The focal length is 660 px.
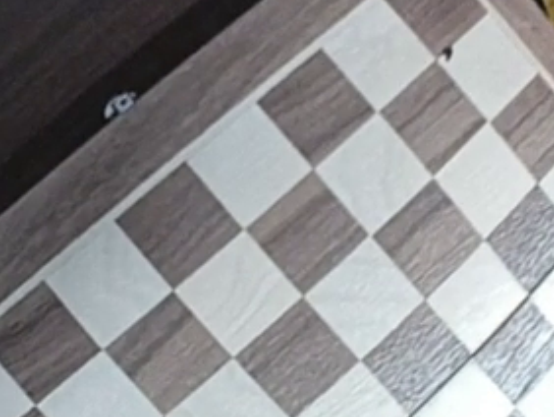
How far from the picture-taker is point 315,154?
0.222 meters

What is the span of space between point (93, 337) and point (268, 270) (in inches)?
2.43

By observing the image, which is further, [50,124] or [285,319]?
[50,124]

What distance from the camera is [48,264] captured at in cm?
20.8

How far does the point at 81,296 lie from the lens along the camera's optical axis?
0.686 ft

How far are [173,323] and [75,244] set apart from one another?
0.134 feet

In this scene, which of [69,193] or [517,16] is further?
[517,16]

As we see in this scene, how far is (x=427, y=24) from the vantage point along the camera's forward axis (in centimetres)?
23.0

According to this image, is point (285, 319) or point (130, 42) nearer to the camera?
point (285, 319)

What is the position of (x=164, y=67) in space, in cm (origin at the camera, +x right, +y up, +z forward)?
(-4.3, 5.4, 24.8)

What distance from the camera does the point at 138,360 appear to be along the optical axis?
8.29 inches

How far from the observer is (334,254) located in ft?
0.726

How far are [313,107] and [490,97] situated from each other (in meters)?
0.067

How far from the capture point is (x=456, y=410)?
0.224m

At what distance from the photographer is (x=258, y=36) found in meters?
0.221

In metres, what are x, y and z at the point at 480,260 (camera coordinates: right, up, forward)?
(0.072, -0.019, 0.228)

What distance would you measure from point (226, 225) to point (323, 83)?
58mm

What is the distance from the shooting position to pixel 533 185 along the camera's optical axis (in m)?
0.233

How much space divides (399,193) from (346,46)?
54 millimetres

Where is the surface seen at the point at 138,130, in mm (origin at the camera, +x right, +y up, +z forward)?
(-46, 25, 214)

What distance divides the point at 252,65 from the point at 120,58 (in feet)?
0.193
